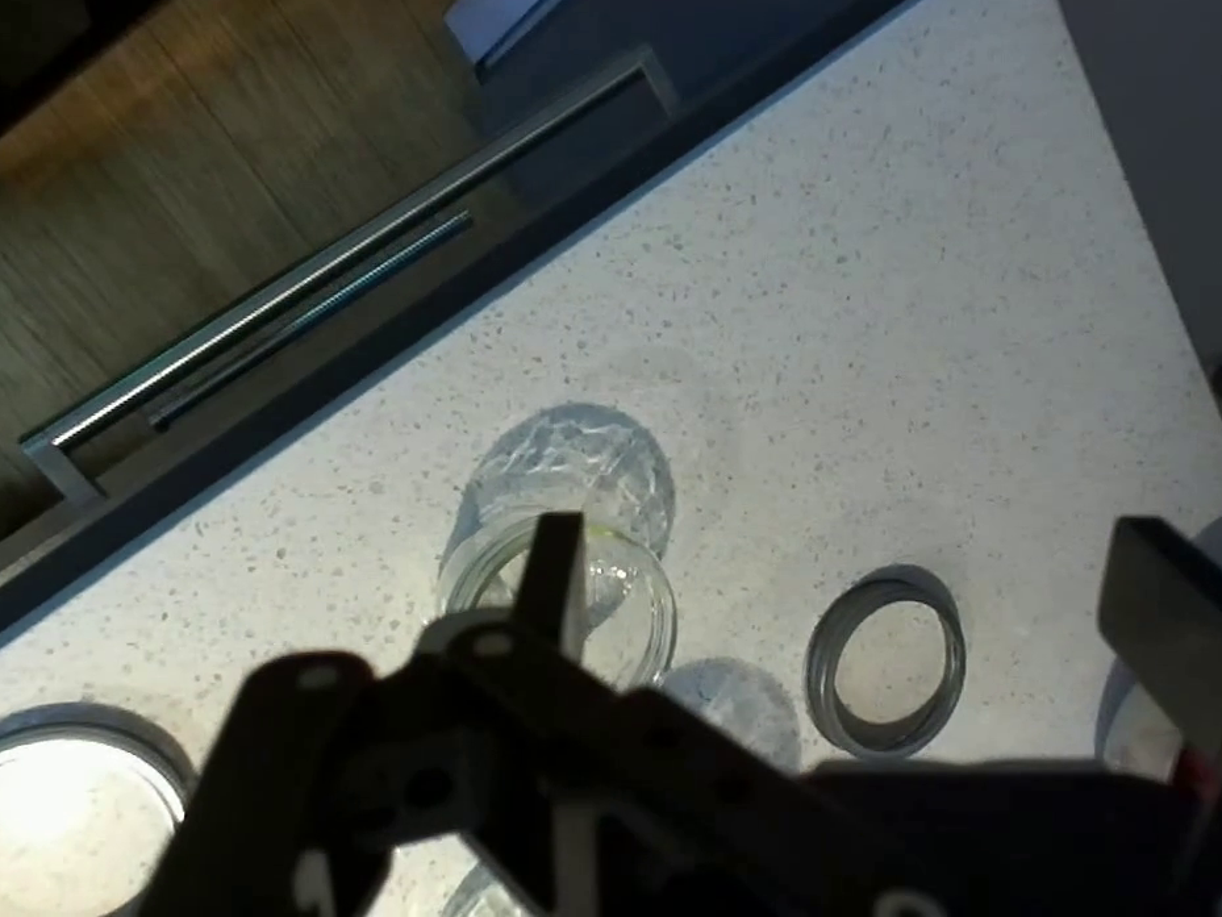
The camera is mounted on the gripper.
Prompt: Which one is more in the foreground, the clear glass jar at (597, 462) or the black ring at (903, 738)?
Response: the clear glass jar

